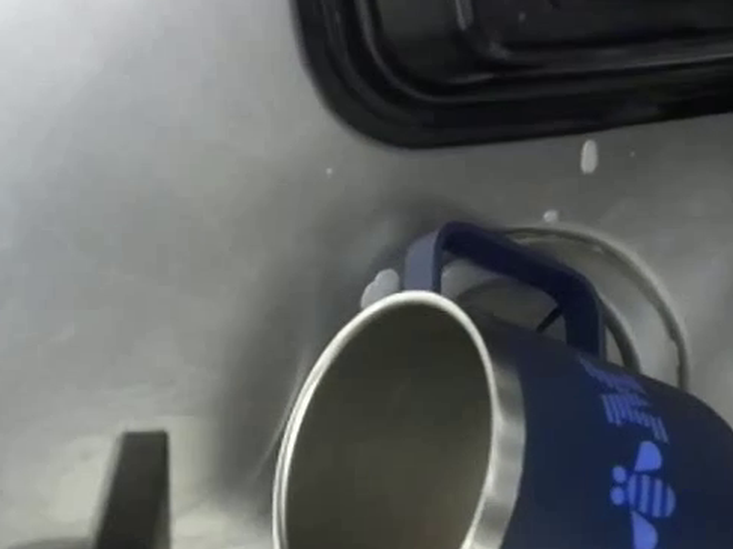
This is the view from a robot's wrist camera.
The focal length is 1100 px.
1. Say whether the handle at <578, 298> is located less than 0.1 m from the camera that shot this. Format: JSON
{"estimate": false}
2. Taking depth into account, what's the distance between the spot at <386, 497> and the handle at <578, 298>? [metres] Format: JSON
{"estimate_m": 0.083}
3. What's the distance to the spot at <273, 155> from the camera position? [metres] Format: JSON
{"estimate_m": 0.288}
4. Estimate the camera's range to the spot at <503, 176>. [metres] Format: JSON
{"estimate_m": 0.323}
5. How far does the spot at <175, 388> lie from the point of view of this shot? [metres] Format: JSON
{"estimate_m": 0.294}
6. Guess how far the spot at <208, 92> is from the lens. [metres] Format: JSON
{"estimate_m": 0.277}
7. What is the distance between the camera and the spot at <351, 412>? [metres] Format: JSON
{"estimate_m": 0.305}
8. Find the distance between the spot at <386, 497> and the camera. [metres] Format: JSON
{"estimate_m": 0.296}
